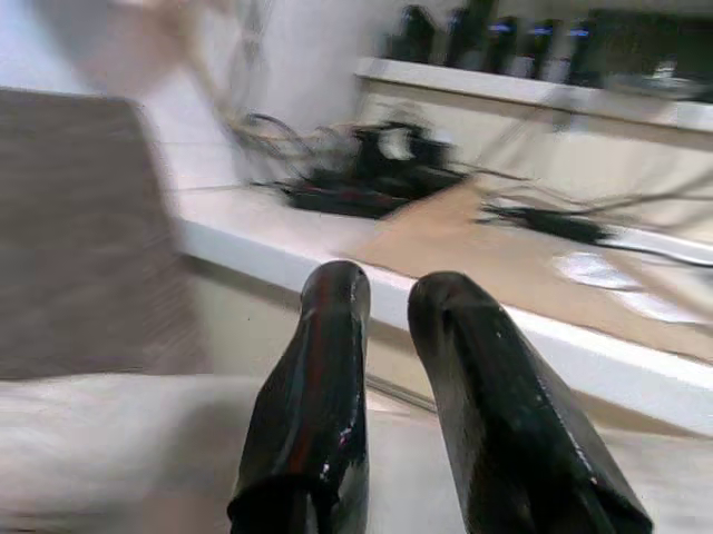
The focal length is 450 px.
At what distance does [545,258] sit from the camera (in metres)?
0.541

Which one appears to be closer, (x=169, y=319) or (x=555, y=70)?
(x=169, y=319)

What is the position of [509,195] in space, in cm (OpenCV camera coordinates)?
(26.8, -11.4, 78.9)

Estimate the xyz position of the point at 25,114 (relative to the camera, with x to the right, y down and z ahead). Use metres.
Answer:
(-0.235, -0.104, 0.321)

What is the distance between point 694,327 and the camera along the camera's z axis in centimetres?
38.0

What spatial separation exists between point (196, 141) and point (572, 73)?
2.119ft

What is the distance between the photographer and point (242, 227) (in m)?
0.440

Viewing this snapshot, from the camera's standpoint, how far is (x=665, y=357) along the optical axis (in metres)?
0.318

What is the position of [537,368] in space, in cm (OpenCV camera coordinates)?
(2.6, 1.6, 6.5)

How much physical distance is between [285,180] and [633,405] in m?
0.509

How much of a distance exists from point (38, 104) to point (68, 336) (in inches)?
6.80

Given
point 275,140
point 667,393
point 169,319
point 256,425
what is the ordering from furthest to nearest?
point 275,140 → point 169,319 → point 667,393 → point 256,425

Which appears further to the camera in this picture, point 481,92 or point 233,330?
point 481,92

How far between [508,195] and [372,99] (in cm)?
31.8

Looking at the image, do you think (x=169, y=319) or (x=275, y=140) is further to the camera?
(x=275, y=140)

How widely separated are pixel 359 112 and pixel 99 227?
620 millimetres

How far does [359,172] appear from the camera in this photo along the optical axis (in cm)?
73.8

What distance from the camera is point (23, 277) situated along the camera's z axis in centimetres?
30.7

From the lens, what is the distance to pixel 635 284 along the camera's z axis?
468 millimetres

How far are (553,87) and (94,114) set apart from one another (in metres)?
0.699

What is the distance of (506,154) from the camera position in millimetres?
808

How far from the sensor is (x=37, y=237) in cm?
31.6

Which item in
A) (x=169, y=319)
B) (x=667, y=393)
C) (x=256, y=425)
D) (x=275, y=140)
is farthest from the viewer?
(x=275, y=140)
